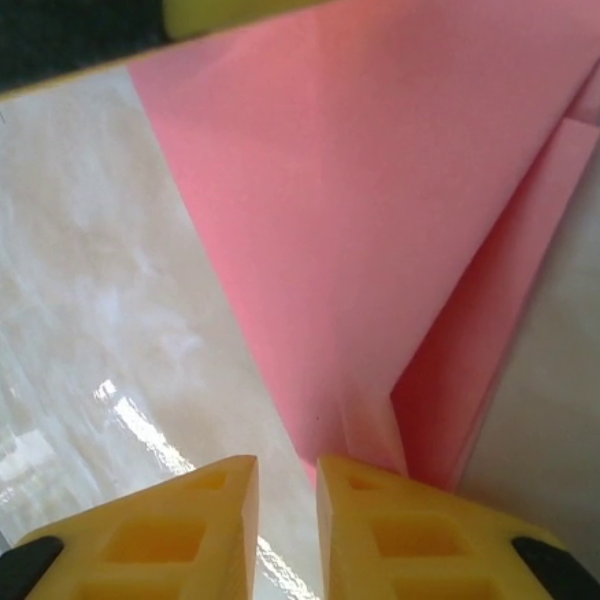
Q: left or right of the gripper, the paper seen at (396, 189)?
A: Right
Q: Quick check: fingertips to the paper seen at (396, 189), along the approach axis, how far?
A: 0.6 centimetres
